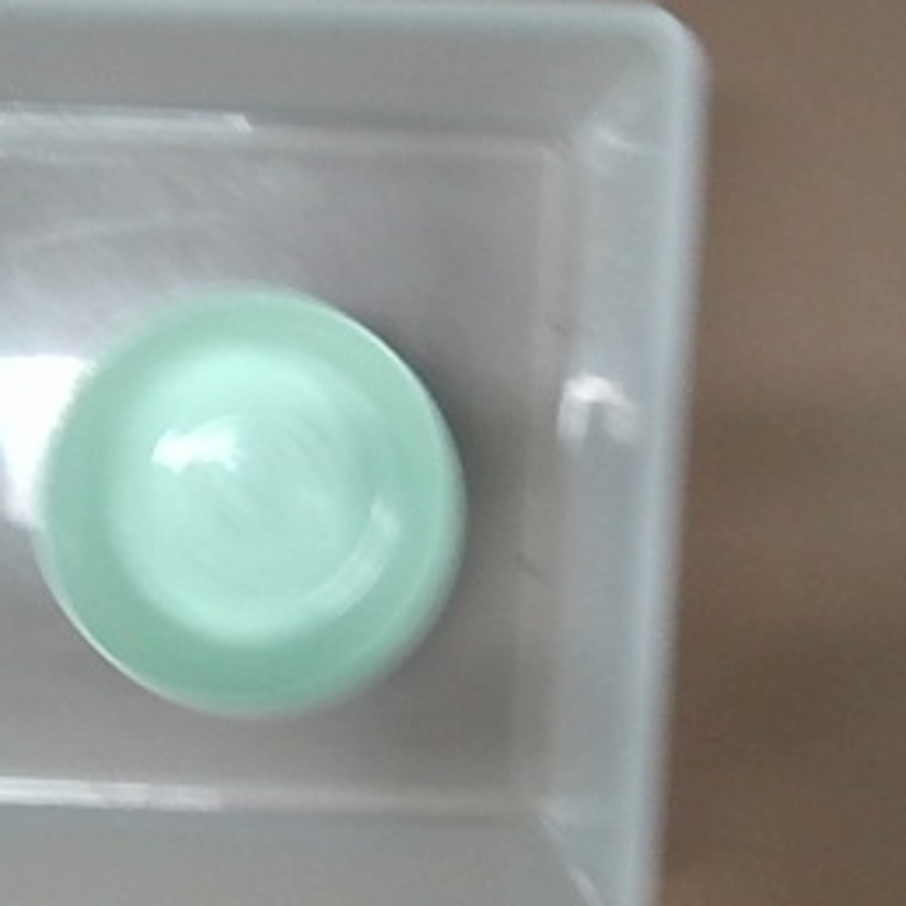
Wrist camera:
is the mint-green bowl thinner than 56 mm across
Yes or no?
no

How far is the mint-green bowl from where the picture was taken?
Maybe 422 mm.

